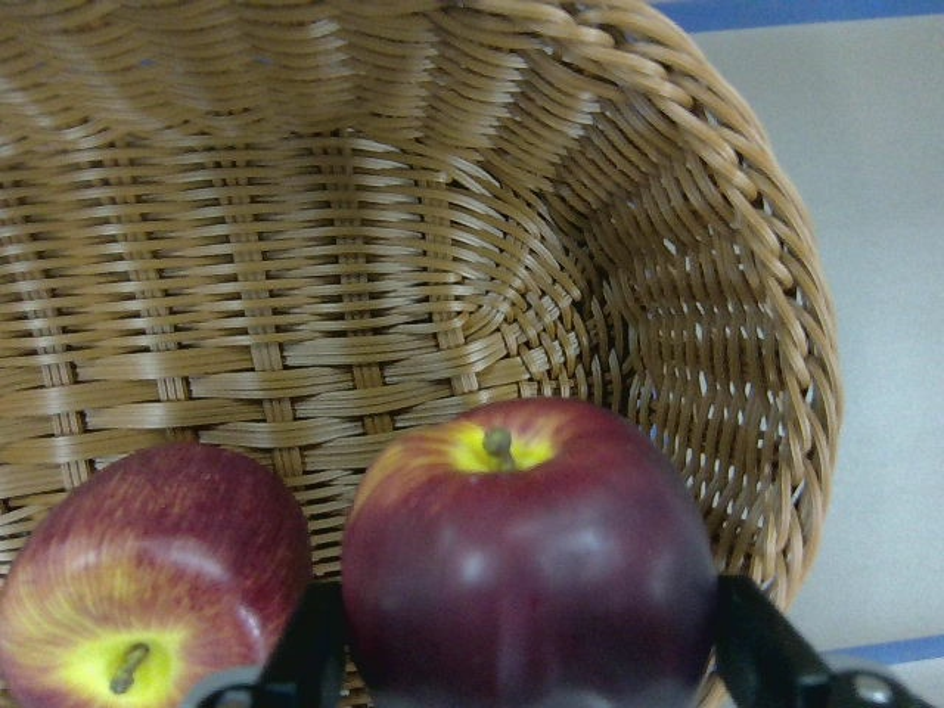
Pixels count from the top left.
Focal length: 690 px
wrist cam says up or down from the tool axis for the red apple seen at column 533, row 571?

up

